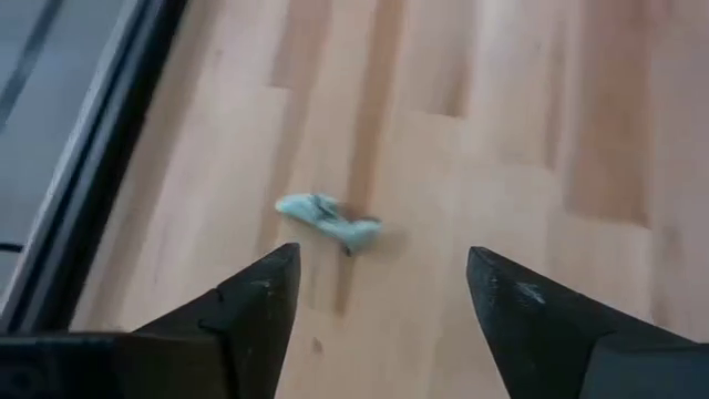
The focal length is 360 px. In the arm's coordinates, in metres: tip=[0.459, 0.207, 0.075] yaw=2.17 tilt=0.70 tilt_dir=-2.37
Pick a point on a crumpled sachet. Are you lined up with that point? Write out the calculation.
Crumpled sachet: at (328, 217)
Where the gripper would land if it went straight down: (398, 289)
Gap right in the picture: about -0.035 m
Gap up in the picture: about 0.037 m
Picture right, in the arm's axes = (cos(yaw), sin(yaw)) = (cos(2.17), sin(2.17)) = (-0.564, 0.826)
Picture up, in the arm's axes = (-sin(yaw), cos(yaw)) = (-0.826, -0.564)
Move = gap right * picture right + gap up * picture up = -0.035 * (-0.564, 0.826) + 0.037 * (-0.826, -0.564) = (-0.011, -0.050) m
Goal = tip + move = (0.459, 0.207) + (-0.011, -0.050) = (0.448, 0.157) m
Length of the move = sqrt((-0.011)^2 + (-0.050)^2) = 0.051 m
Lined up (within 0.02 m)? 0.051 >= 0.02, so no
